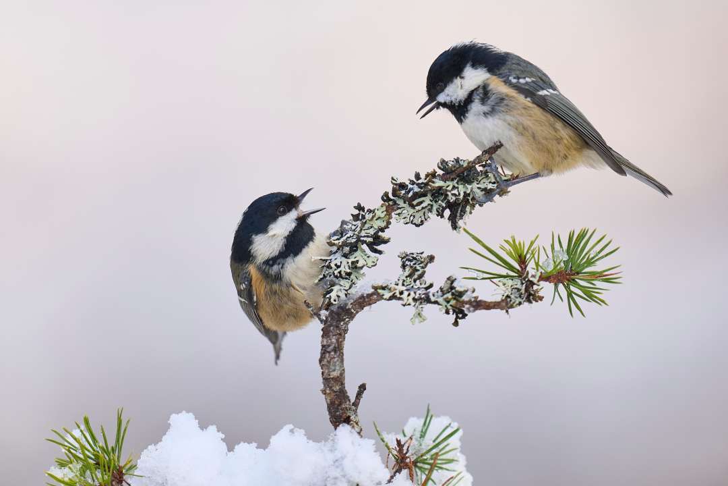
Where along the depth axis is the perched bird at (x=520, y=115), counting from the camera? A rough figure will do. 33 centimeters
